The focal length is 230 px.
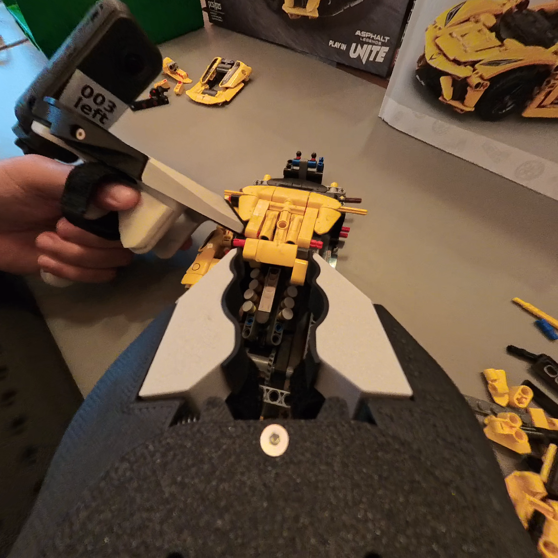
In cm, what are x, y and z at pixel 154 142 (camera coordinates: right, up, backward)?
(-16.3, 17.8, -30.6)

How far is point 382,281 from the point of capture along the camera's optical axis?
0.662ft

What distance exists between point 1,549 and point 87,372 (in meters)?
0.090

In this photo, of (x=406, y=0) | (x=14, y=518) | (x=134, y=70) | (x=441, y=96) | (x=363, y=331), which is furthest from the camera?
(x=406, y=0)

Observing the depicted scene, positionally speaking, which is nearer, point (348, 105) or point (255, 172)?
point (255, 172)

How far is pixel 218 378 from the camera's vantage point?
0.067 meters

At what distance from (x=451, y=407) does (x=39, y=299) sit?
30.1 centimetres

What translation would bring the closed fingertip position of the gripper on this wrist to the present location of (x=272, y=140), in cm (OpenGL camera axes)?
(-0.7, 16.0, -14.4)

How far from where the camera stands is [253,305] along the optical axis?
15.0 centimetres

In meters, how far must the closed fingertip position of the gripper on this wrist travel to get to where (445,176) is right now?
0.227

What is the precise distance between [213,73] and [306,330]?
0.407 meters

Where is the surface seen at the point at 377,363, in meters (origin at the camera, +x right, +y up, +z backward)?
(0.029, -0.025, -0.070)

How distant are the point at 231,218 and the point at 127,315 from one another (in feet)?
0.434

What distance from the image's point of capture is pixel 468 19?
20.0 cm

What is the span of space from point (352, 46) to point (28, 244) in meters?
0.457

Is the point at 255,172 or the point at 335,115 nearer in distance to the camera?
the point at 255,172

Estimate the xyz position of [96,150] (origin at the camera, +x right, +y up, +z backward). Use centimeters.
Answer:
(-10.4, 7.3, -13.3)

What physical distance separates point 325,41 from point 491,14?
0.800 feet

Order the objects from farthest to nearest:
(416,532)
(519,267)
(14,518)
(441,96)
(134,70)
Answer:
(441,96), (519,267), (134,70), (14,518), (416,532)

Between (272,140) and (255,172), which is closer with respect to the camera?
(255,172)

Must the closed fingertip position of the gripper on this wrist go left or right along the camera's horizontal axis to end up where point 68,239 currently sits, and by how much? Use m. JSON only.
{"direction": "left", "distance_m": 0.143}

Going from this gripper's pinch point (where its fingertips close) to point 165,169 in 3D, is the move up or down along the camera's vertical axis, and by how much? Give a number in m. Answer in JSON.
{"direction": "up", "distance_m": 0.049}

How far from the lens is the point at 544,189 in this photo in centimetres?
23.1

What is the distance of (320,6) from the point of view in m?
0.330

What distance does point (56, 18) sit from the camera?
0.342 metres

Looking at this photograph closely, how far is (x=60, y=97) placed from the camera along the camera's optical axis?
0.541 feet

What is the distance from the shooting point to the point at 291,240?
0.143m
